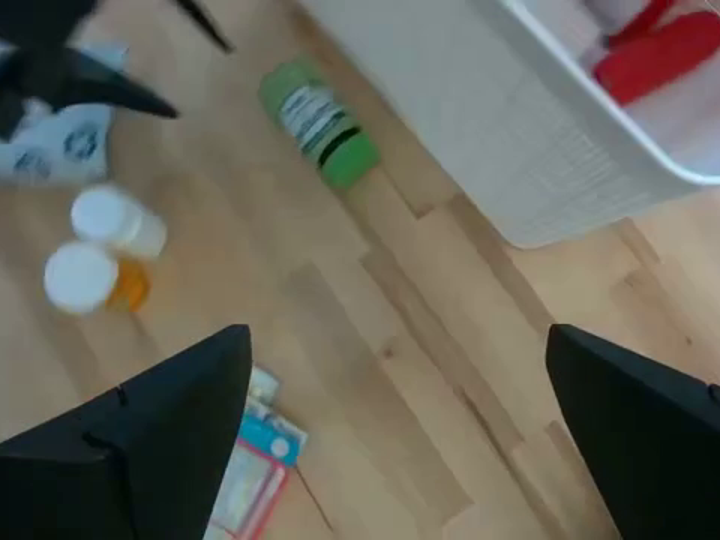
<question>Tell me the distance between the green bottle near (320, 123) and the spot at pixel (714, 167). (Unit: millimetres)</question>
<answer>roughly 235 mm</answer>
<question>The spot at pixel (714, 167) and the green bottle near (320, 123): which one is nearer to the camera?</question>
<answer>the spot at pixel (714, 167)</answer>
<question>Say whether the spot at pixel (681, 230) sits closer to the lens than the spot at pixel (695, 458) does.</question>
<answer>nope</answer>
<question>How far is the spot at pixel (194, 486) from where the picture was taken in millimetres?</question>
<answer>roughly 78 mm</answer>
